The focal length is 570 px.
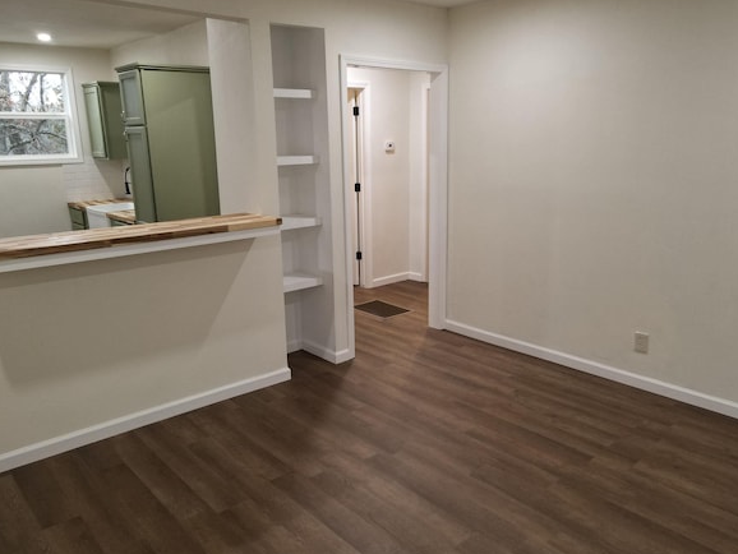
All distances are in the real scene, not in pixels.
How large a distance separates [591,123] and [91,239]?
2950 mm

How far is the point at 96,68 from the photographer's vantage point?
6.25 m

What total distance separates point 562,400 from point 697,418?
73 centimetres

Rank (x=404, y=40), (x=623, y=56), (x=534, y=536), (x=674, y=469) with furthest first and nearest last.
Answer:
(x=404, y=40) → (x=623, y=56) → (x=674, y=469) → (x=534, y=536)

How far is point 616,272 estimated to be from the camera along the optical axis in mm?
3582

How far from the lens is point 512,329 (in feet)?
14.1

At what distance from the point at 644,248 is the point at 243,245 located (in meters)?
2.43

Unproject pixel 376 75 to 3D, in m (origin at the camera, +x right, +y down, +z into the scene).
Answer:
(0.07, -2.02, 5.68)

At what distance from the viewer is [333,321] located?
4.02 metres

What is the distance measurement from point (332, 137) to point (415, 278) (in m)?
2.99

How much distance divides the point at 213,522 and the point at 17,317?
1.38m

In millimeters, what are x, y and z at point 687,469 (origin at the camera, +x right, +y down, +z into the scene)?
(1521, 917, 2698)

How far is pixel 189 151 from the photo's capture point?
4.49m

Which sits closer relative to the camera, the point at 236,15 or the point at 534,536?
the point at 534,536

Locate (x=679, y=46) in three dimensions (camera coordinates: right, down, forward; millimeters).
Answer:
(1698, -1259, 3077)

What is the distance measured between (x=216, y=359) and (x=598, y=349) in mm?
2471

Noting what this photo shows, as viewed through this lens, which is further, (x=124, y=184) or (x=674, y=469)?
(x=124, y=184)

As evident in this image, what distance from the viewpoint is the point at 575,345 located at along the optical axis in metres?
3.89

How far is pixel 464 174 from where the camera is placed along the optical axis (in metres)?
4.39

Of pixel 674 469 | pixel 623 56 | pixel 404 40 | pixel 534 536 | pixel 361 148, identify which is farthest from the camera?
pixel 361 148

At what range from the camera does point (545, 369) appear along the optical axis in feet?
12.9

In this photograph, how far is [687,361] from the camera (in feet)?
10.9

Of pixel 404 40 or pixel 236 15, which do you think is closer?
pixel 236 15
